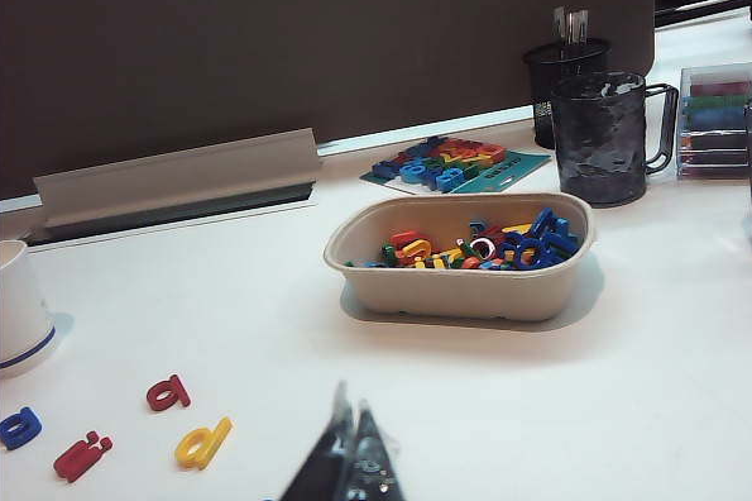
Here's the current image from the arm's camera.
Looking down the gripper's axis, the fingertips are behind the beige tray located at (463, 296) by 8.6 inches.
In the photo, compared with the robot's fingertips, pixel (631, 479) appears lower.
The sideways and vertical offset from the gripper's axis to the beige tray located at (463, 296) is 1.6 inches to the right and 6.5 inches down.
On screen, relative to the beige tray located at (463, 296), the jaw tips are lower.
